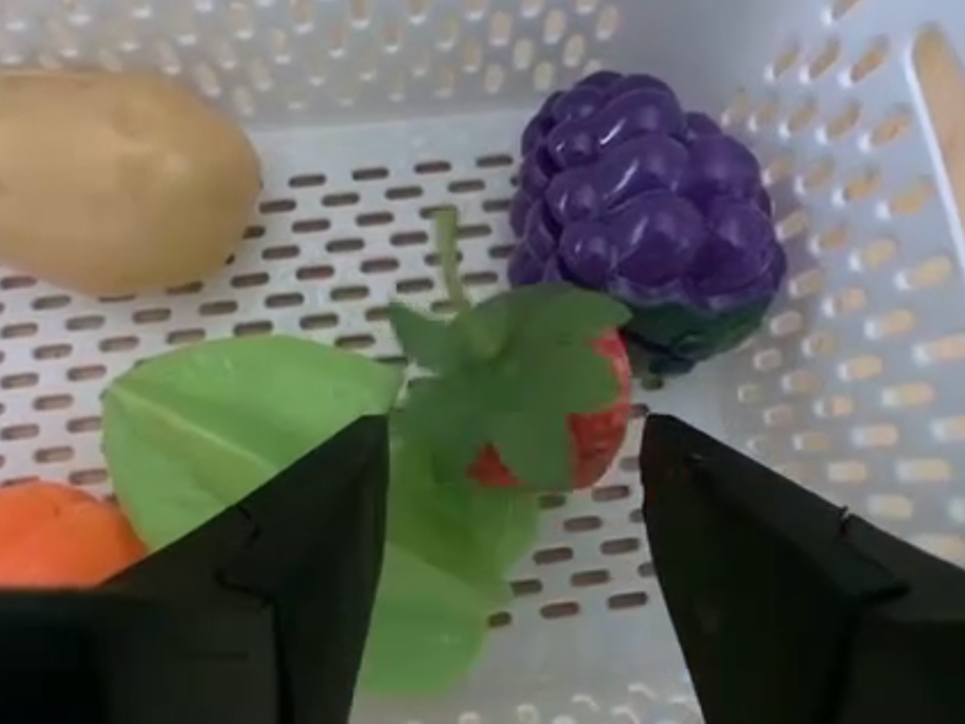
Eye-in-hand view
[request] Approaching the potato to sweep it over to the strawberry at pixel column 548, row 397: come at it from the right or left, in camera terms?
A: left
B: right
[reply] A
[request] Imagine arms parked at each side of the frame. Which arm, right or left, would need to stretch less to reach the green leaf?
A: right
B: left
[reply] B
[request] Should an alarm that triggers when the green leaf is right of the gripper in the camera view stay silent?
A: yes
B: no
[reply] A
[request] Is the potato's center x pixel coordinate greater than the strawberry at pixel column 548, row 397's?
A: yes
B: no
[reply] B
